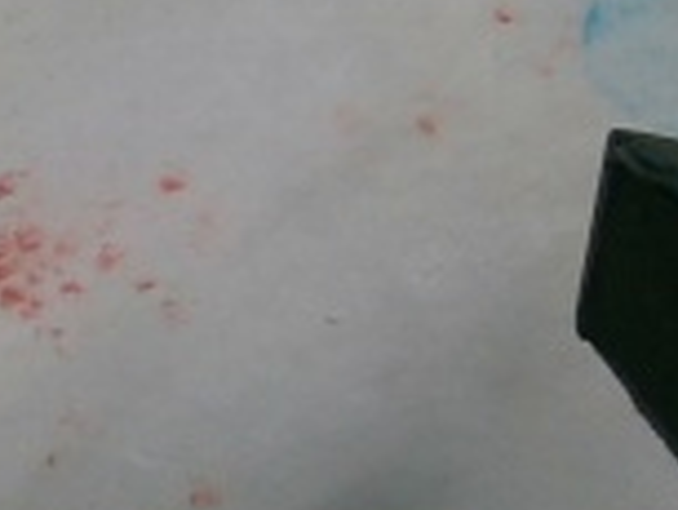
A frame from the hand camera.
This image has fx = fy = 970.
Input: the spot at (95, 370) vs the spot at (285, 2), which is further away
Return JSON.
Output: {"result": "spot at (285, 2)"}
Input: Between the spot at (321, 113) and the spot at (95, 370), what's the distance in centimeters? No need to be exact. Return JSON.
Output: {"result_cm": 6}
Input: distance from camera to the spot at (321, 113) in centimeters? No need to be exact. Return JSON.
Output: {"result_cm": 17}
Input: I need to know if the spot at (285, 161) is closer than 10 centimeters to the camera. Return JSON.
Output: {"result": false}
Input: How far is the spot at (206, 348) from where the picture was taken in centimeters? No need to be exact. Return JSON.
Output: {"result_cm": 15}
